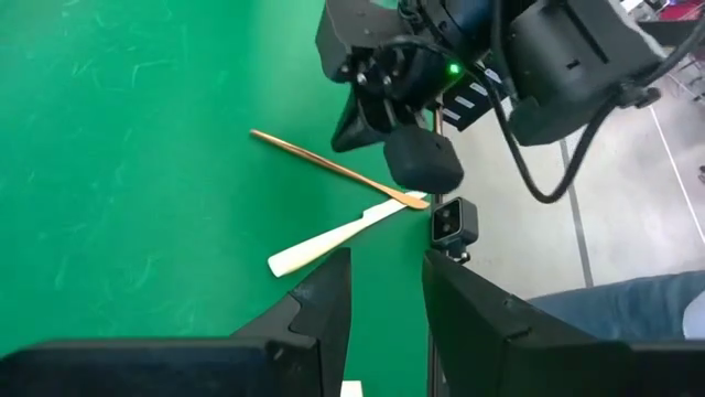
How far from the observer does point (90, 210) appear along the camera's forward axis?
258 millimetres

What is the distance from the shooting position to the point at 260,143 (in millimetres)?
346

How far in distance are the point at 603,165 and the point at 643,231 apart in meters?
0.463

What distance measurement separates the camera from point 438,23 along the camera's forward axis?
0.709ft

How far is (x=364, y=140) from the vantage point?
0.965 feet

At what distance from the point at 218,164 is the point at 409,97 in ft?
0.585

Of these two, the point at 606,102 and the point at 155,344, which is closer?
the point at 155,344

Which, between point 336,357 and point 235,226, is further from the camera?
point 235,226

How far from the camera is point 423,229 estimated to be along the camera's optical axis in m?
0.398

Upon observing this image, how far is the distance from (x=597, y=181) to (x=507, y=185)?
33.79 inches

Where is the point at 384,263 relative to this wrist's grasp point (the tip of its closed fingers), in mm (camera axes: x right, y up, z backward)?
(19, -42, -248)

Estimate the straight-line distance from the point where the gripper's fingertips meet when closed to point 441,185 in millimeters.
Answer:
142

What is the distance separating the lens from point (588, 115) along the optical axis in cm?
18.9

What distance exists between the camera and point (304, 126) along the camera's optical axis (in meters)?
0.380

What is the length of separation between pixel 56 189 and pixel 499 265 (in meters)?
1.519

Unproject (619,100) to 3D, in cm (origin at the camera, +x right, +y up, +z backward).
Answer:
(13.2, 5.1, -17.7)

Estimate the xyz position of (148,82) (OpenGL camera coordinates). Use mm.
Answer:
(-186, 107, -317)

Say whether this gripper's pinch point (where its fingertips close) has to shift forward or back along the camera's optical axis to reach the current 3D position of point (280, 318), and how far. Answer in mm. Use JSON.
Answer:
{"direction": "back", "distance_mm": 45}

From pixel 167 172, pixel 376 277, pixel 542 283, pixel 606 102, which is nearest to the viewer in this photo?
pixel 606 102

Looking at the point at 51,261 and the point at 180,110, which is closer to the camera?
the point at 51,261

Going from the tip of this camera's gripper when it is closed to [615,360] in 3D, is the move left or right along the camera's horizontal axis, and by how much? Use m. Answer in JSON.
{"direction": "right", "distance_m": 0.017}

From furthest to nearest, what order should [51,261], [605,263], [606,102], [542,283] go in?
[605,263]
[542,283]
[51,261]
[606,102]

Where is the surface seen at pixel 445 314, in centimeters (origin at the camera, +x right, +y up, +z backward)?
(2.1, -2.7, -8.5)

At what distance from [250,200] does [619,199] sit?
2572 mm

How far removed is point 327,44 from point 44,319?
24.5cm

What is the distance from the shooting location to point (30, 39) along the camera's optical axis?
284mm

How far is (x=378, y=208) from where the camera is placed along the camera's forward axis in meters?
0.377
